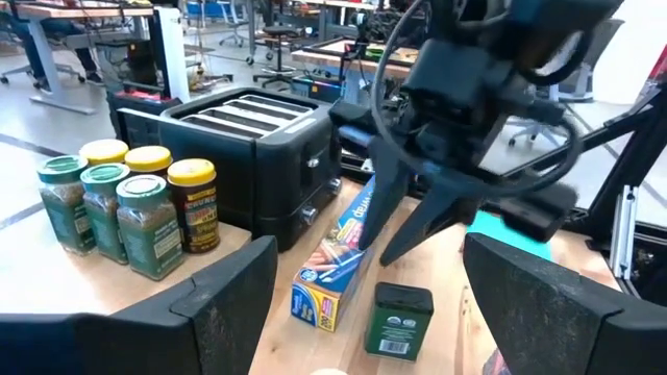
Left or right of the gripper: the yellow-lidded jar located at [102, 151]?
Hmm, left.

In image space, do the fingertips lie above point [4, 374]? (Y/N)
Y.

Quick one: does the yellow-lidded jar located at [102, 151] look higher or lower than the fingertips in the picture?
In the picture, the yellow-lidded jar located at [102, 151] appears higher than the fingertips.

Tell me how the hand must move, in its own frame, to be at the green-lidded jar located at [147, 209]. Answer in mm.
The fingertips will meet the green-lidded jar located at [147, 209] after a gripper-frame move of 198 mm left, 77 mm down and 209 mm forward.

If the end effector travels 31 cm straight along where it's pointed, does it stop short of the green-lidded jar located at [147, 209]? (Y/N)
N

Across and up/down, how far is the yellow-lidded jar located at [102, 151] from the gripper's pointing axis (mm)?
Move the gripper 284 mm left and 36 mm down.

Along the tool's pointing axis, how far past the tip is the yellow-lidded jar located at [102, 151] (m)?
Roughly 0.286 m.

